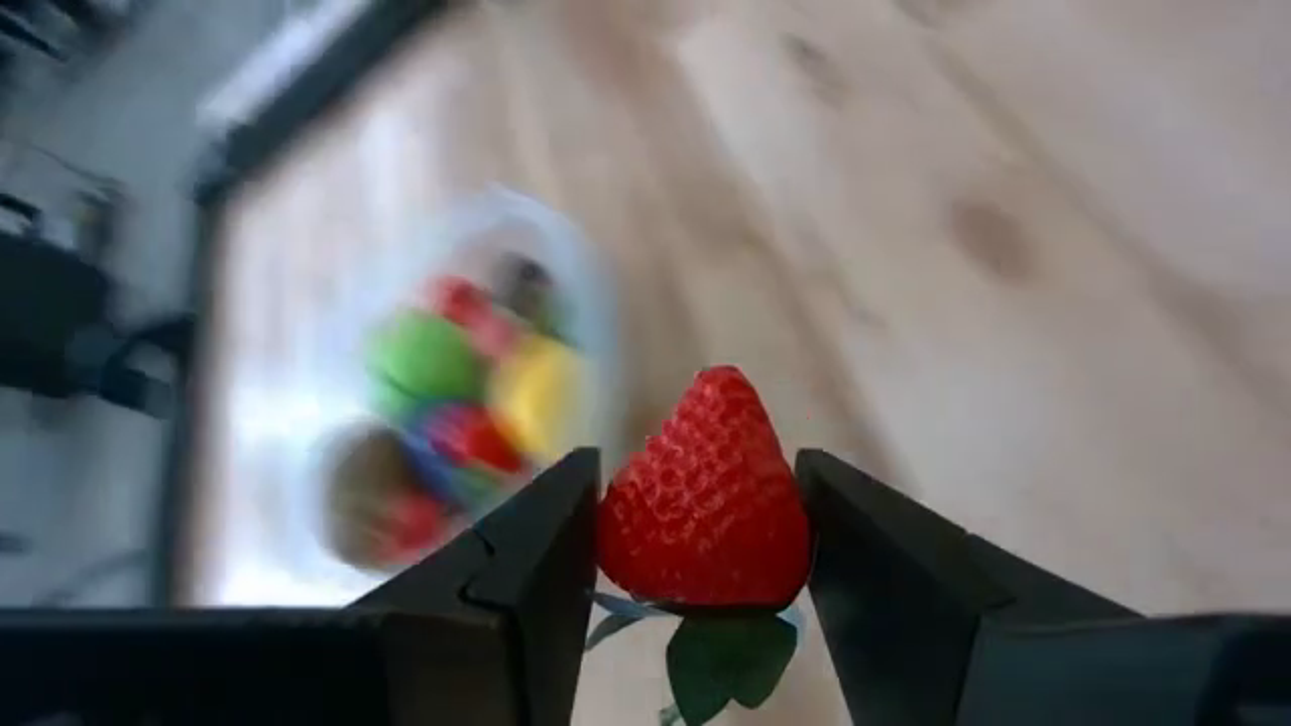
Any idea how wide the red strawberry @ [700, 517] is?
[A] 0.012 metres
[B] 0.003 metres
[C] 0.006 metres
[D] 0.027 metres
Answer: D
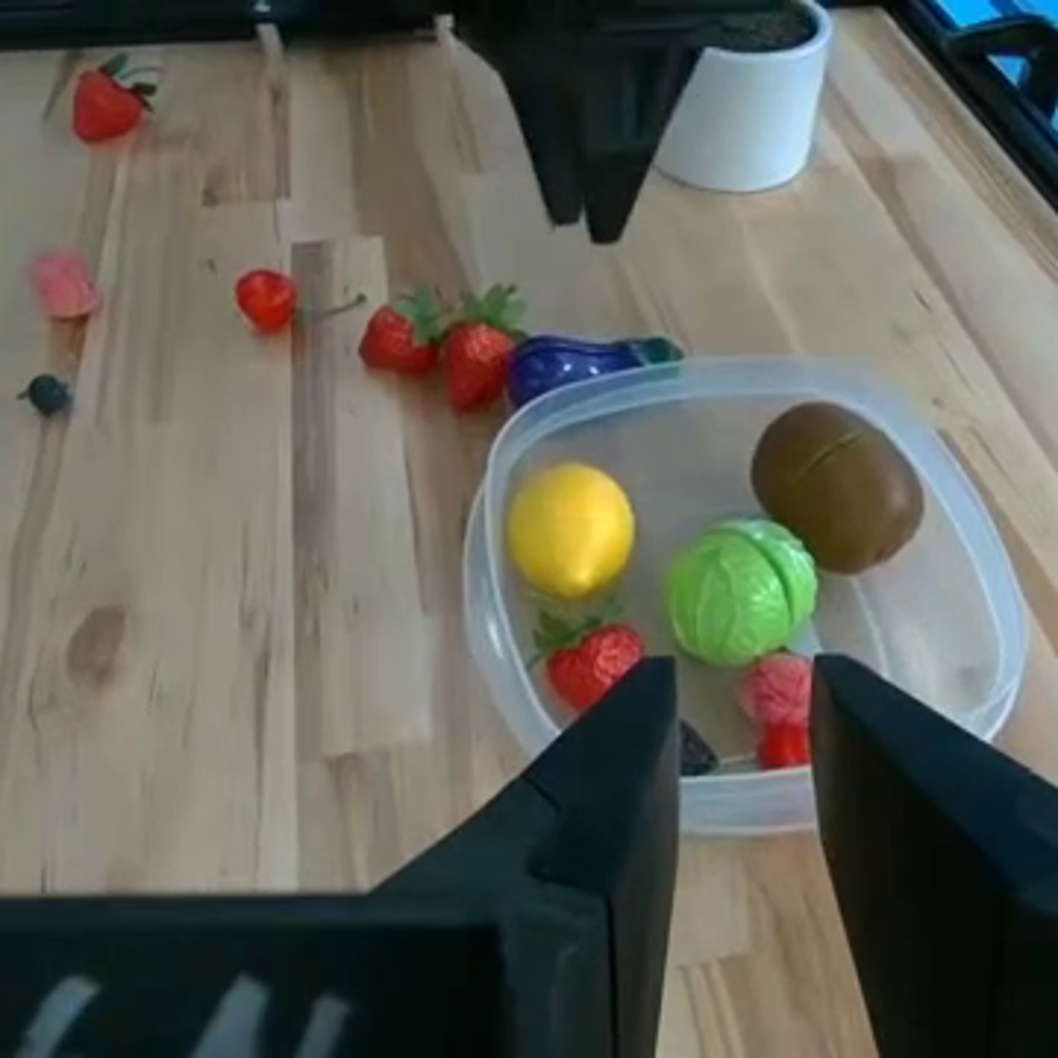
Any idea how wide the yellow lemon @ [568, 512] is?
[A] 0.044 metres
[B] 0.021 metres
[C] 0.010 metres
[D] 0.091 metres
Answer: A
